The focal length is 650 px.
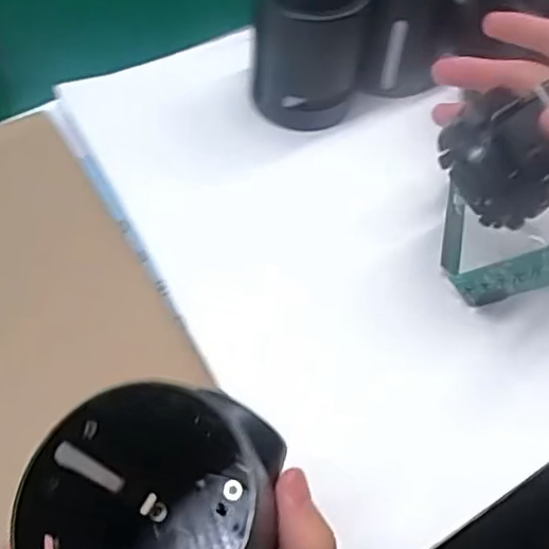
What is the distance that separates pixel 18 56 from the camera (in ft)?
3.238

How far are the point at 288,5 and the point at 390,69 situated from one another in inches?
4.35

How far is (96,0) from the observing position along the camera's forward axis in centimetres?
101.9

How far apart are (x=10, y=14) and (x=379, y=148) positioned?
739 millimetres

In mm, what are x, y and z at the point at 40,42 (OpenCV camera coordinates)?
(-367, -364, 1000)

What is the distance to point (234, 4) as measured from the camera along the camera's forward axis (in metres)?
1.166

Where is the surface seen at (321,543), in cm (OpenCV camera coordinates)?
(1.6, 9.1, 22.5)

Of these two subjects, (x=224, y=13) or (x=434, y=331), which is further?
(x=224, y=13)

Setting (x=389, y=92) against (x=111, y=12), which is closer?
(x=389, y=92)

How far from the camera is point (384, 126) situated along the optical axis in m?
0.478

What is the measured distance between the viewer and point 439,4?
0.449 metres

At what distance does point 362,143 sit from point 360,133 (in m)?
0.011

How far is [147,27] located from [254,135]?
0.751 m

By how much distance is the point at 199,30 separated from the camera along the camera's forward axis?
116.7 centimetres

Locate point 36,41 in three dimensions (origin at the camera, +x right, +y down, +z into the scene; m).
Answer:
(-0.372, -0.364, 0.995)

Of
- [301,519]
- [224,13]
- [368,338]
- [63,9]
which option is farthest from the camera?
[224,13]

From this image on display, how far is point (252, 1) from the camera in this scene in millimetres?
1170

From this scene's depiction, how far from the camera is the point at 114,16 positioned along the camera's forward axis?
3.457 ft

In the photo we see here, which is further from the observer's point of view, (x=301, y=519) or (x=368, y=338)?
(x=368, y=338)

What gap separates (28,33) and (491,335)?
884 millimetres

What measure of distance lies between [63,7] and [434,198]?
79.5 cm

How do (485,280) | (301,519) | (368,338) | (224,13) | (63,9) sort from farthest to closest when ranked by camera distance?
(224,13) → (63,9) → (368,338) → (485,280) → (301,519)

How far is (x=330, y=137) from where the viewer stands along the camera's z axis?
47.4cm
